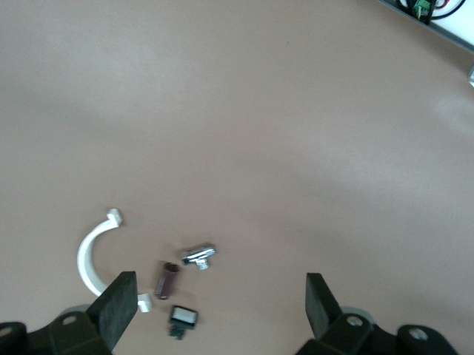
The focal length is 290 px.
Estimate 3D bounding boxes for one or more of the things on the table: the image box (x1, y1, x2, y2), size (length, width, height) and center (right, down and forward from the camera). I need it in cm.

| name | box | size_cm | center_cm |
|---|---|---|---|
| silver metal fitting | [181, 243, 216, 270] | [4.9, 4.8, 2.0] | [-6.9, 13.7, 51.8] |
| dark brown cylinder | [155, 263, 179, 300] | [6.2, 2.8, 2.7] | [-12.8, 18.8, 52.4] |

